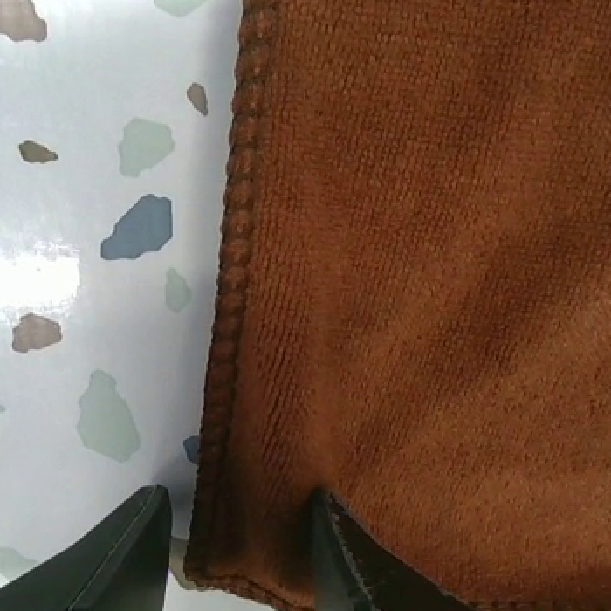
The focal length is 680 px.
can u tell if the rust-brown towel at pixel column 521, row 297 is left or right of gripper
right
Along the approach direction, how far is the rust-brown towel past the fingertips? Give it in cm. No need to be exact.
2 cm
